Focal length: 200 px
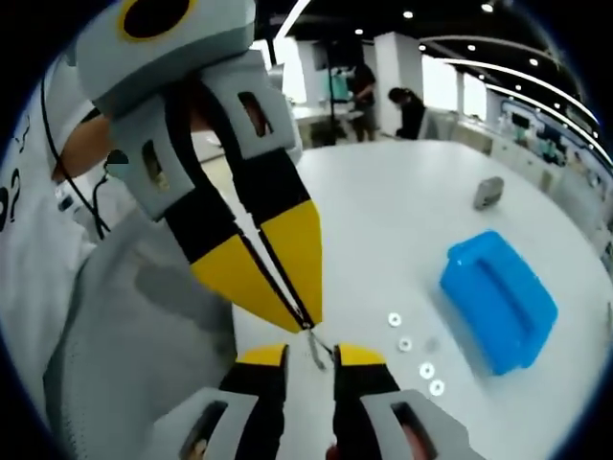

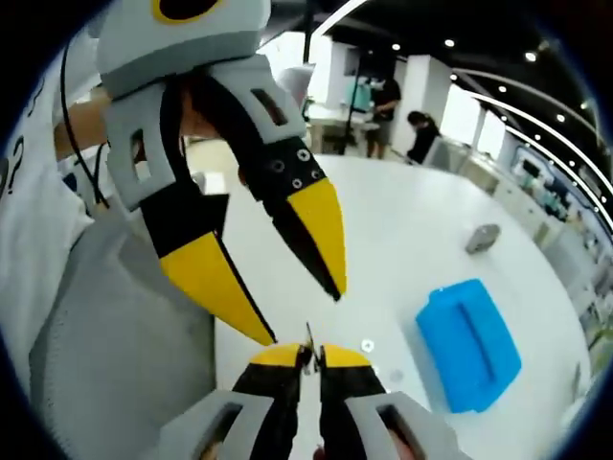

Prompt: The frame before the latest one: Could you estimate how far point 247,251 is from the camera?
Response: 7.0 cm.

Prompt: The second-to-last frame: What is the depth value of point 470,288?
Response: 16.5 cm.

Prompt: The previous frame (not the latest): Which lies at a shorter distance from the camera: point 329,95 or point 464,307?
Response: Point 464,307.

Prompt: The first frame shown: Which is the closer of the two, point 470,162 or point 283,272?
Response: Point 283,272.

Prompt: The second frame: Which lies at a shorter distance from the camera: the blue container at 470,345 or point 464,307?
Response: The blue container at 470,345.

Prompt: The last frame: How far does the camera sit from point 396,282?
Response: 28.7 cm.

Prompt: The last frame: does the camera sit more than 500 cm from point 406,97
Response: No.

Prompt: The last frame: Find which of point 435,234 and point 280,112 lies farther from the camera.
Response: Point 435,234.

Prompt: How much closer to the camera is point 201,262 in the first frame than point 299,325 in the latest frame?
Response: 15.8 cm.

